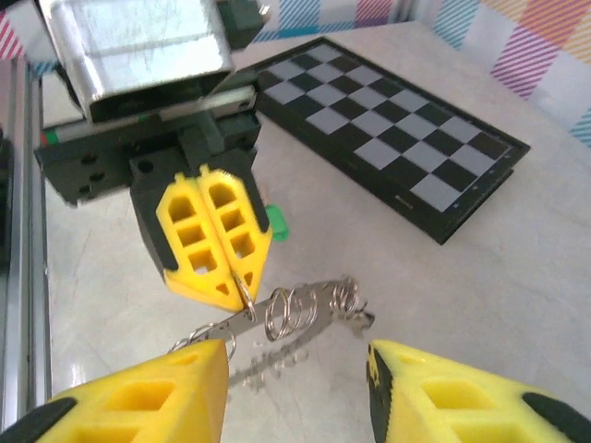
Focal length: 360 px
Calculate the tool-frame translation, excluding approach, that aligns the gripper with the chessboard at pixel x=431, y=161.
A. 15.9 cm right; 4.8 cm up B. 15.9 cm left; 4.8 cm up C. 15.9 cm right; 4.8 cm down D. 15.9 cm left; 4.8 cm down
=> C
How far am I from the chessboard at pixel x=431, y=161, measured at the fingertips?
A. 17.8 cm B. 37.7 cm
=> B
